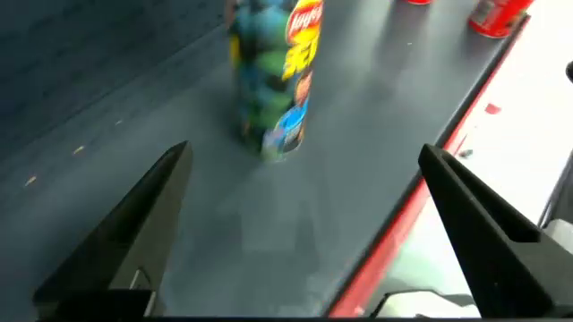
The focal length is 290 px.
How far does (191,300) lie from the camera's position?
0.822 ft

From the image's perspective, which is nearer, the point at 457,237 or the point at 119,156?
the point at 457,237

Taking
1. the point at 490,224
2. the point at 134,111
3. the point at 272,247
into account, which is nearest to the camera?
the point at 490,224

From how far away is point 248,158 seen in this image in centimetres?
32.7

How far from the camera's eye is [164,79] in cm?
34.2

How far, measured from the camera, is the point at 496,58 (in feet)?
1.405

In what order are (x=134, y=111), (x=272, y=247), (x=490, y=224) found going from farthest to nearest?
(x=134, y=111)
(x=272, y=247)
(x=490, y=224)

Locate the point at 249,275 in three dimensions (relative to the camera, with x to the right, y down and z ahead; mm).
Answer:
(-33, 96, 262)

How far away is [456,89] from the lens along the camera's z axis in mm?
386

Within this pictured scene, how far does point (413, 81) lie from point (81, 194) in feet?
1.372

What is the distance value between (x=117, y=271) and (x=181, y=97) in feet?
1.104

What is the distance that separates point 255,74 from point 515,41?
0.455 meters

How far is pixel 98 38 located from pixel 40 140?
0.370 feet

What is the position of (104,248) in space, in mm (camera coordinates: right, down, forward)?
(-46, 21, 74)

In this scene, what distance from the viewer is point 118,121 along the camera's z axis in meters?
0.325

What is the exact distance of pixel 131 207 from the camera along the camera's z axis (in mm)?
88

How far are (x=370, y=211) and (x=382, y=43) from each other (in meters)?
0.281

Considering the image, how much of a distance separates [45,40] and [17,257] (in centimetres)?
19.4

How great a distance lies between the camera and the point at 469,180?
0.102 m

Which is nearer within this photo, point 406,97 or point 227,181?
point 227,181

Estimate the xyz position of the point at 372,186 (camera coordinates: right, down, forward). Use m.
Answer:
(0.090, 0.020, 0.308)

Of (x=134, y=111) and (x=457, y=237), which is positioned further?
(x=134, y=111)

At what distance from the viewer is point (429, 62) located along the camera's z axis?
41.7cm
